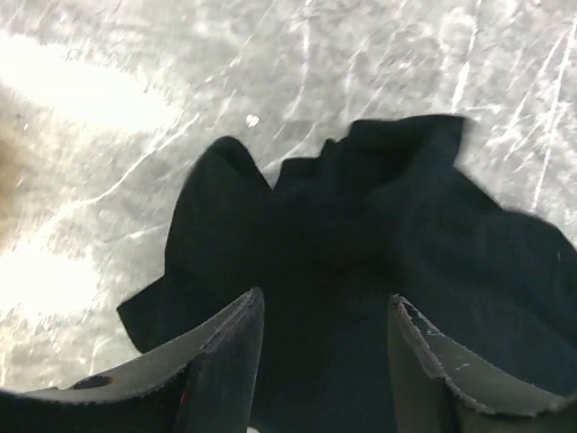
Query: how far left-right is the black cloth at x=371, y=220 relative to the hand
(in centimetres) Digits only. Count right as positive.
Result: 2.4
Query: What is the depth gap between the gripper fingertips and the black cloth at x=371, y=220, along the approach direction only, in centimetres? Digits only.
Result: 13.7
